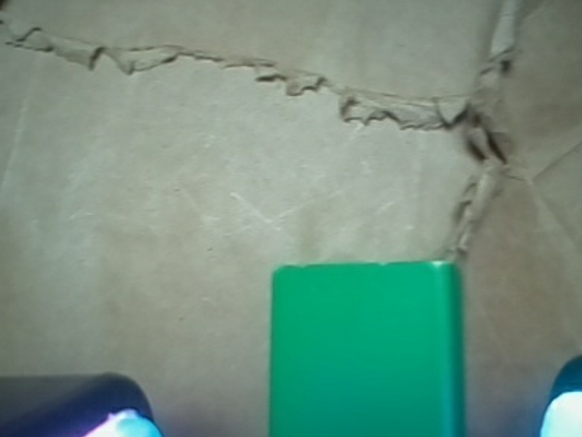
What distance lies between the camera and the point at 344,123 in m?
0.10

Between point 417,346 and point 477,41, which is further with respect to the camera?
point 477,41

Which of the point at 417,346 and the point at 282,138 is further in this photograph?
the point at 282,138

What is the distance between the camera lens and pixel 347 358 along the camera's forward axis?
0.07 metres

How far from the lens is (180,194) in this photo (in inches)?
3.87

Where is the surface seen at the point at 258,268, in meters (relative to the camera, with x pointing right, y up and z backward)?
(-0.006, -0.009, -0.095)

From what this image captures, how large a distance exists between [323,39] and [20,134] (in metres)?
0.07

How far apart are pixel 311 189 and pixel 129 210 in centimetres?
3.6

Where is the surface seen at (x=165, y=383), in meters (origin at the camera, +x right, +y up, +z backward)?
(-0.023, -0.030, -0.091)

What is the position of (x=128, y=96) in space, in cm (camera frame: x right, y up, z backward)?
(-3.3, 2.5, -10.3)

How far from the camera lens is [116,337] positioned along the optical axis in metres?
0.09

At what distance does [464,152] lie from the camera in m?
0.10

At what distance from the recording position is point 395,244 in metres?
0.09

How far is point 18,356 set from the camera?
0.09 meters

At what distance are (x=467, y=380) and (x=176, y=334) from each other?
0.180ft

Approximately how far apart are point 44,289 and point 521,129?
0.323 feet

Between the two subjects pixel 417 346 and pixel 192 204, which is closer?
pixel 417 346

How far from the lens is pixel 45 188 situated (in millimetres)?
100

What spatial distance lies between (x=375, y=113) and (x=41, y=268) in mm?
72

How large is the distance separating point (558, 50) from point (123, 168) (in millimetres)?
92

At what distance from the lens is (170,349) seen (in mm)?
93
